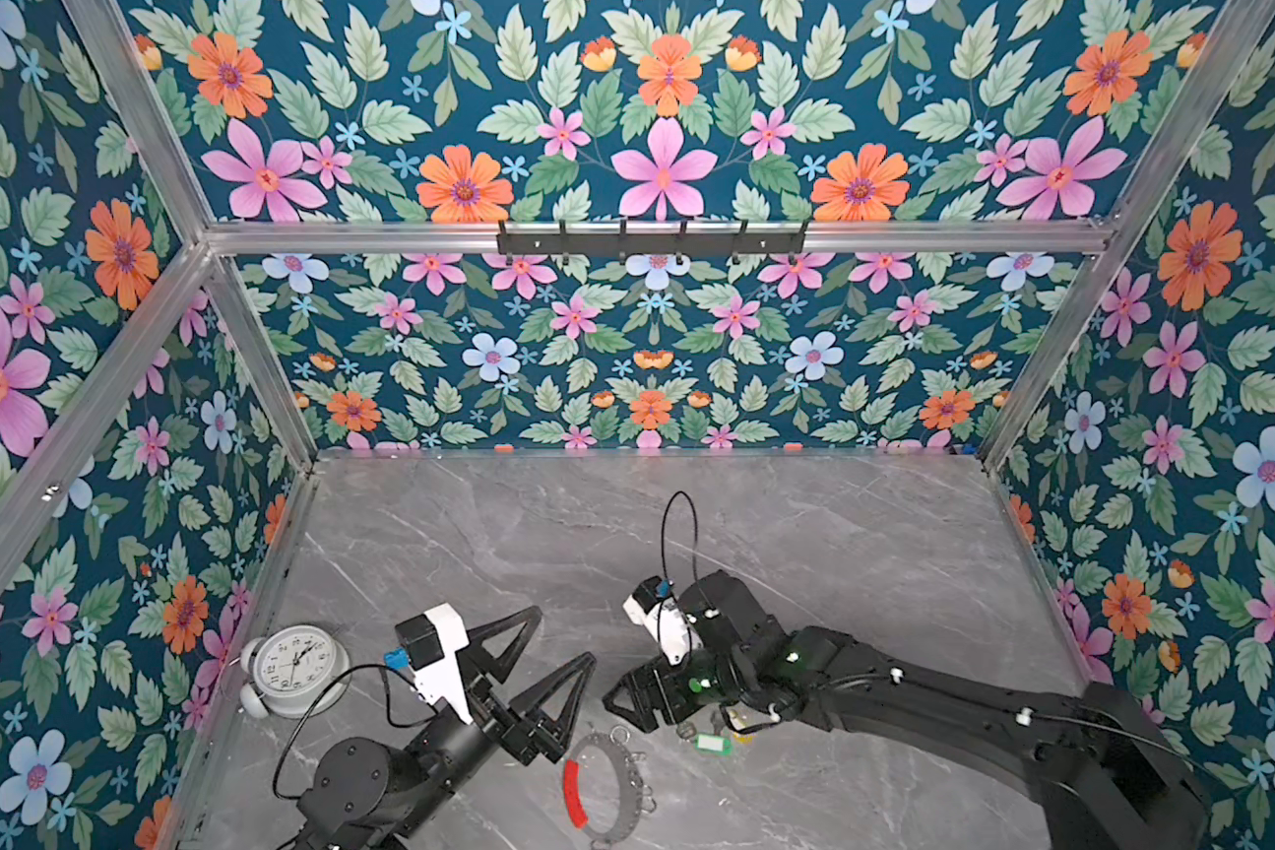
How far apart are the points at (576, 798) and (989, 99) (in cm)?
95.5
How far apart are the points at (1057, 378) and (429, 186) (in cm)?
95.5
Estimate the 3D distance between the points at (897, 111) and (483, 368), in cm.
65.7
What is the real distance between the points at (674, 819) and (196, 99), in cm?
101.0
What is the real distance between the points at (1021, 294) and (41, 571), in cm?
125.7
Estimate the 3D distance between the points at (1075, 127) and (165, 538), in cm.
123.0
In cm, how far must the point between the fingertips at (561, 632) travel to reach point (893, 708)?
27.6
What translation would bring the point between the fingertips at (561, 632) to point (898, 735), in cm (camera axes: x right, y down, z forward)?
27.0, 7.0, -6.7
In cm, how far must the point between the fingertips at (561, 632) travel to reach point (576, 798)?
33.6
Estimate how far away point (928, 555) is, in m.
1.100
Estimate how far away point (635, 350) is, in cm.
111.7
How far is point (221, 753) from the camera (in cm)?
92.3
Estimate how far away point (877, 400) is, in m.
1.194
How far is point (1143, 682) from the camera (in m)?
0.939
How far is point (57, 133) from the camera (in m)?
0.730
